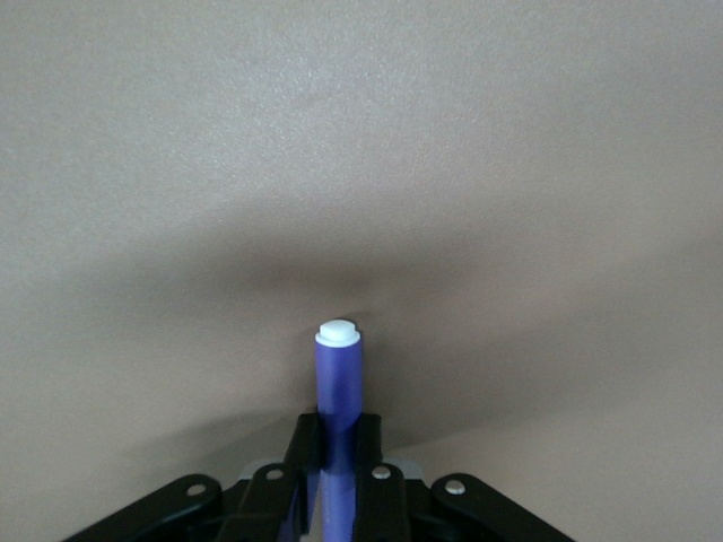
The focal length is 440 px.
Estimate the distance between the camera and the purple pen @ [336, 379]. Measure in millimetres. Answer in a sentence. The distance from the camera to the purple pen @ [336, 379] is 143 mm.
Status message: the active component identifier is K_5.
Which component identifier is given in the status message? The component identifier given in the status message is K_5.
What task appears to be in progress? Gripping and handling a pen-like object.
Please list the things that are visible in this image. The image shows a marker-like object, a pair of black gripper fingers and a plain, light-coloured surface.
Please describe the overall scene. A black gripper at the bottom of the view holds a blue-purple, pen-like cylinder with a white end between its two fingers. Behind it is a plain greyish-beige surface with soft, blurred shadows. No other objects are visible on the surface.
